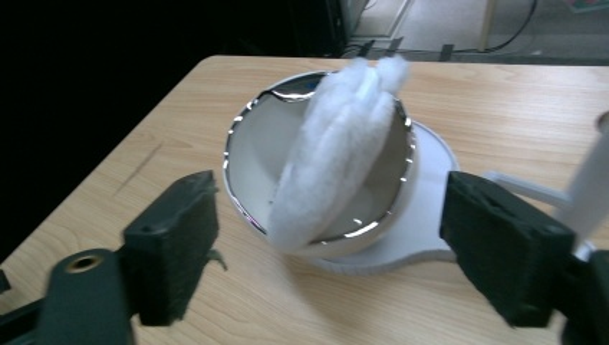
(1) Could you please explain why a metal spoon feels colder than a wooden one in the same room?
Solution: Metal conducts heat away from your hand faster than wood does.
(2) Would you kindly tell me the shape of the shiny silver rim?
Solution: Round
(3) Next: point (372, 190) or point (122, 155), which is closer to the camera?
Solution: point (372, 190)
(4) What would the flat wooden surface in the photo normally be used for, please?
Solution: Placing things on
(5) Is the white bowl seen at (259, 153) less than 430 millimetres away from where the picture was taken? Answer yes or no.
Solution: yes
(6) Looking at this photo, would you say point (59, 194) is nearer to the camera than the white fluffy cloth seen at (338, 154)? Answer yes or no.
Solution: no
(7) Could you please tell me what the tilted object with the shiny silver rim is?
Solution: A bowl
